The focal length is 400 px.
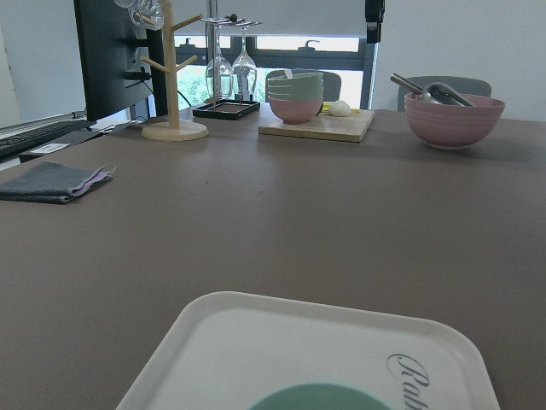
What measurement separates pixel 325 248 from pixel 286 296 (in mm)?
97

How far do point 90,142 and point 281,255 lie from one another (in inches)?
23.08

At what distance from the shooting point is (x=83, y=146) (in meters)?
0.786

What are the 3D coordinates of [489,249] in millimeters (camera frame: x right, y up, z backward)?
(236, -46, -433)

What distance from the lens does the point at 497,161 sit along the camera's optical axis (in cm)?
74.4

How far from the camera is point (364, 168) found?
689mm

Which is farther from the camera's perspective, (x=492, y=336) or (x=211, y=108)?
(x=211, y=108)

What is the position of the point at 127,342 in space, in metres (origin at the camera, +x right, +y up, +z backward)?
(-0.108, -0.100, -0.294)

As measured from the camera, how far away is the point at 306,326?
1.010 feet

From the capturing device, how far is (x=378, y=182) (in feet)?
2.053

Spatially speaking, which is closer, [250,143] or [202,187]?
[202,187]

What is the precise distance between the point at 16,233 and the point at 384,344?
0.408 meters

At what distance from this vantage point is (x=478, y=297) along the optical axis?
1.156ft

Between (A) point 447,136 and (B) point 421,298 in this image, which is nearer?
(B) point 421,298

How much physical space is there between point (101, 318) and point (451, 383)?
0.262 meters

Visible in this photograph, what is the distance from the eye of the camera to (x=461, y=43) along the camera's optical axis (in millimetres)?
1960

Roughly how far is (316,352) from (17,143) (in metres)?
1.074

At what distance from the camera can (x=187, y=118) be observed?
1.050m

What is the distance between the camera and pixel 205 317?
314 millimetres

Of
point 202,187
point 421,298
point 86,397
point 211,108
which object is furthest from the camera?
point 211,108

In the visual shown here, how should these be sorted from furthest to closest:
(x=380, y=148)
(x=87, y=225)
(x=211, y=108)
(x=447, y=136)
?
(x=211, y=108), (x=380, y=148), (x=447, y=136), (x=87, y=225)

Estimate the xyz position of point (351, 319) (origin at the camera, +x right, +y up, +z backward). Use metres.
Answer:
(0.061, -0.086, -0.307)

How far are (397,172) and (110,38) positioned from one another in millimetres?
696
